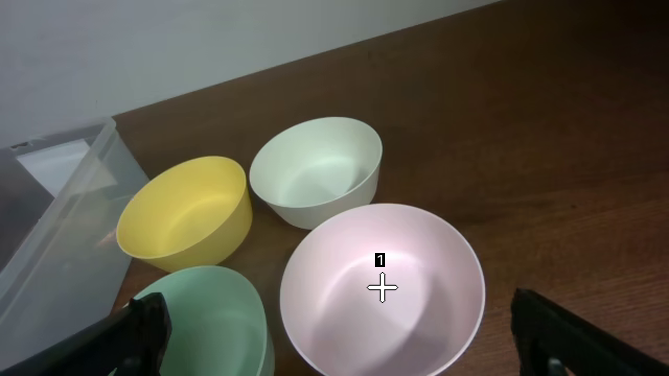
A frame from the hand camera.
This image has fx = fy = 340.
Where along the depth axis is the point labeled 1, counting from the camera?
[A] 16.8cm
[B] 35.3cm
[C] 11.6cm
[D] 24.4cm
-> D
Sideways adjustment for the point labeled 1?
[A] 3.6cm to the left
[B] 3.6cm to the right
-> B
